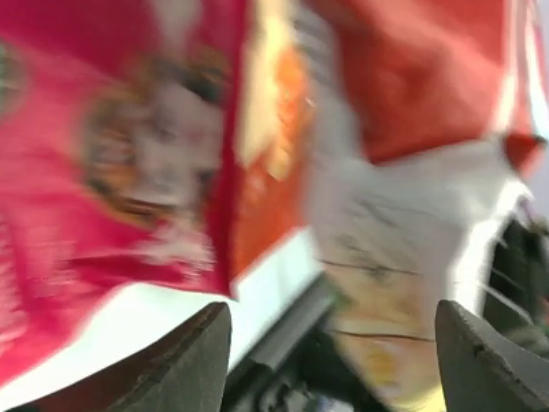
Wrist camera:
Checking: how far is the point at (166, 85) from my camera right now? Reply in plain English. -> Around 24.4 cm.
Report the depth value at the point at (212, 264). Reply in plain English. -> I'd estimate 31.7 cm.
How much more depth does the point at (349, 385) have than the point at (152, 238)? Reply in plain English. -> Looks like 23.8 cm.
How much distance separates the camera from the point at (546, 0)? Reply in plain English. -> The camera is 59.3 cm from the point at (546, 0).
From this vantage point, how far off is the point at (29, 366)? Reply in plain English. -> Somewhere near 24.4 cm.
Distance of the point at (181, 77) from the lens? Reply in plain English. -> The depth is 25.7 cm.
